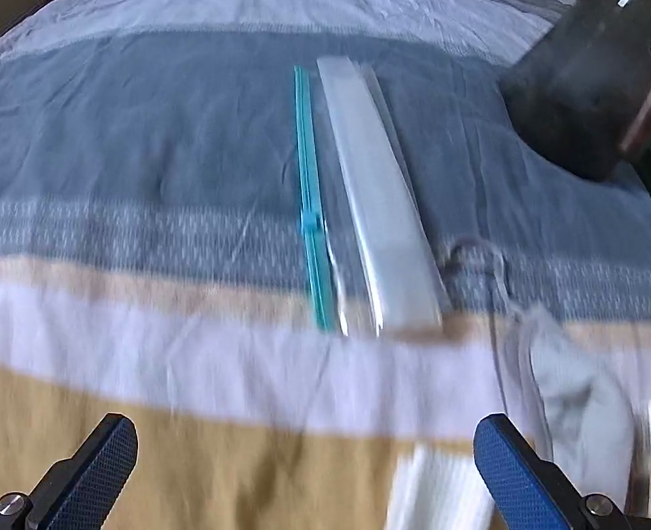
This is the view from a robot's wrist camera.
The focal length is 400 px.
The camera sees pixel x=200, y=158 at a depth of 26.9 centimetres.
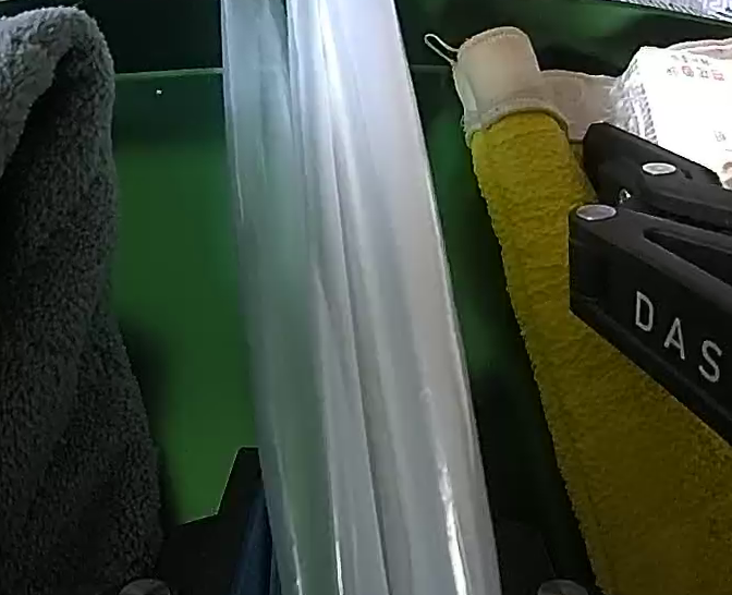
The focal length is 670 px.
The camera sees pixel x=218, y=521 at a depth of 9.3 centimetres.
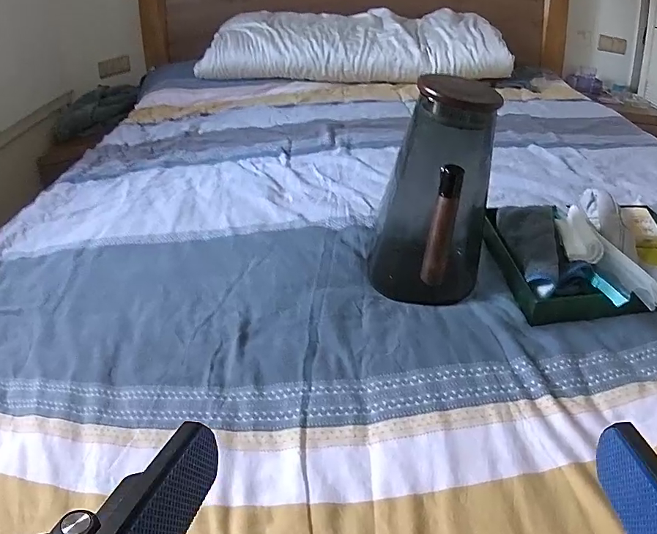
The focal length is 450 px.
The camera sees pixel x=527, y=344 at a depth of 42.1 centimetres.
